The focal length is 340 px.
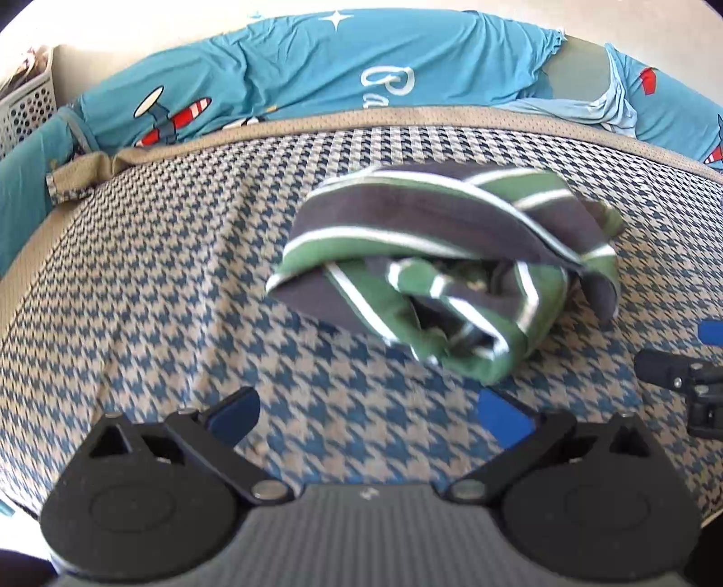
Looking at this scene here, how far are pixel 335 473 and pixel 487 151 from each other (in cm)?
38.8

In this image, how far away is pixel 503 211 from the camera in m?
0.20

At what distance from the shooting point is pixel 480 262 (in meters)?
0.22

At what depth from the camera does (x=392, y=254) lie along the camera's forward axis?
217mm

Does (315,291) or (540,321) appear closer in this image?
(540,321)

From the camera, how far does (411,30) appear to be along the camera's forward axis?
1.164ft

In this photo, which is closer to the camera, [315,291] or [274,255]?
[315,291]

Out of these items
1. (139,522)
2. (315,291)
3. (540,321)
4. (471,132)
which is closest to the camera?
(139,522)

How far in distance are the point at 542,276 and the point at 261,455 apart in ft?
0.70

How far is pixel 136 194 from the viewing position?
1.229 ft

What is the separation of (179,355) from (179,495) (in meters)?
0.21

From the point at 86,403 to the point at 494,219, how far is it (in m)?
0.34

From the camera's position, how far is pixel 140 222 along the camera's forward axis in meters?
0.33

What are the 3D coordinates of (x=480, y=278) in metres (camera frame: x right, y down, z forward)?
(0.075, -0.022, 0.218)

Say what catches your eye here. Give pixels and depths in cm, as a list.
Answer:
- houndstooth cover (181, 280): 27.9 cm
- striped garment (443, 267): 21.6 cm

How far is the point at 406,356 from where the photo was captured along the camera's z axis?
221mm

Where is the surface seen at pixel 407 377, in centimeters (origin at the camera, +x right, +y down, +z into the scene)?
(2.5, 4.3, 21.2)

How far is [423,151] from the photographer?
0.37 meters
